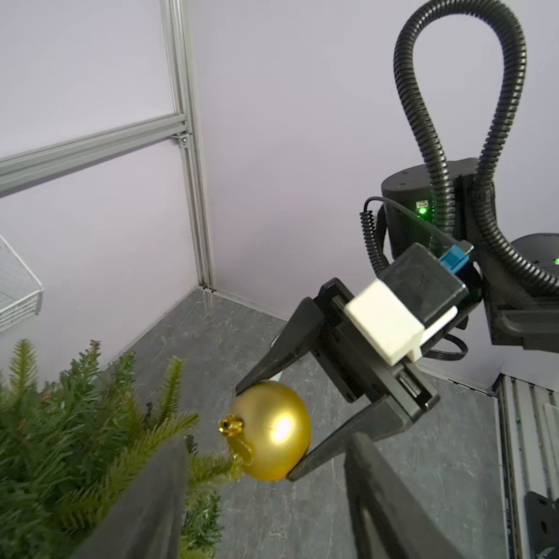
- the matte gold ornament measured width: 0.051 m
